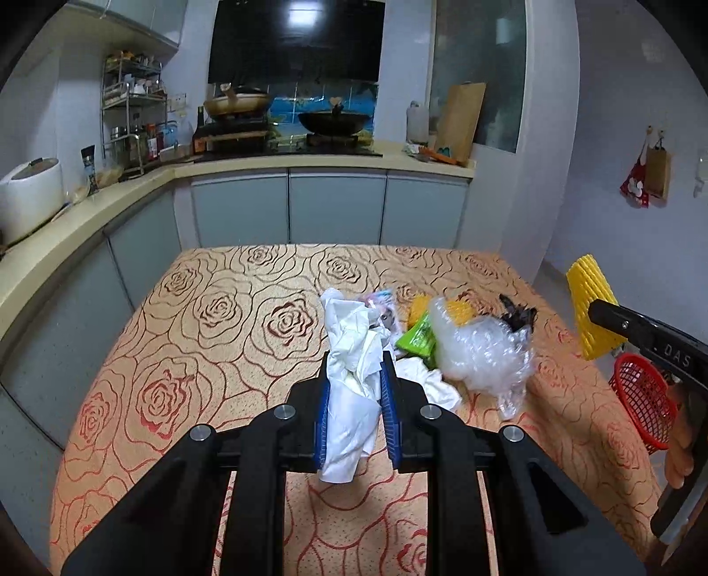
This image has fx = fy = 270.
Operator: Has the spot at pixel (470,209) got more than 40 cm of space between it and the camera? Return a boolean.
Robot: true
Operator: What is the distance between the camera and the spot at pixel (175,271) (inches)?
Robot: 15.4 in
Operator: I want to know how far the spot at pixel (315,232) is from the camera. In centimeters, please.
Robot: 102.0 cm
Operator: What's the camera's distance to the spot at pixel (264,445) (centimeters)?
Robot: 6.0 cm
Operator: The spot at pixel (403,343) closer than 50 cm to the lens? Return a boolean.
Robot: true
